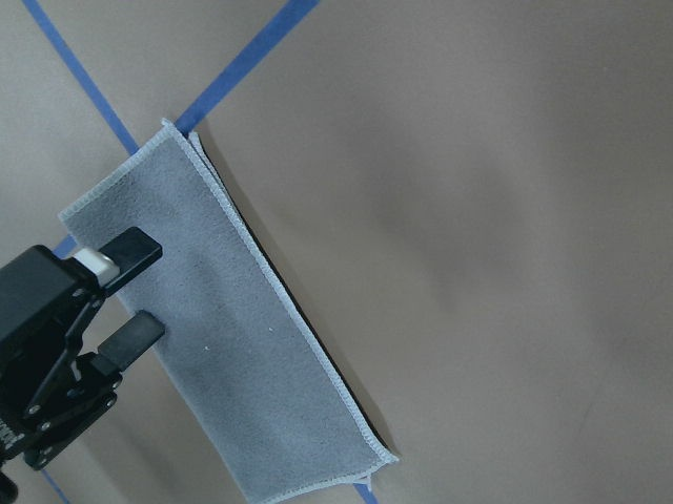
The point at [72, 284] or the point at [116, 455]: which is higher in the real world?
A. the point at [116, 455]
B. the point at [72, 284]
B
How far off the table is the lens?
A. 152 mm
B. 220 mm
B
